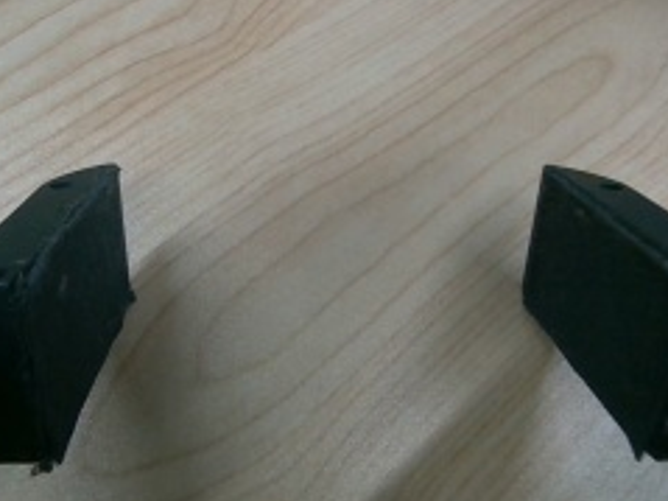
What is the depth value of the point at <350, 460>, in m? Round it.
0.10m.
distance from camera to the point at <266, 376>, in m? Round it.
Its depth is about 0.10m.
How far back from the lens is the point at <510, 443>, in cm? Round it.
Maybe 10cm.
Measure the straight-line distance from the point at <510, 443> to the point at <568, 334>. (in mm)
Just about 22mm.
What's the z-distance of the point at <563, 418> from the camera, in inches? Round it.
About 4in.
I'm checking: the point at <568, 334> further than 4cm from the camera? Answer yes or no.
yes
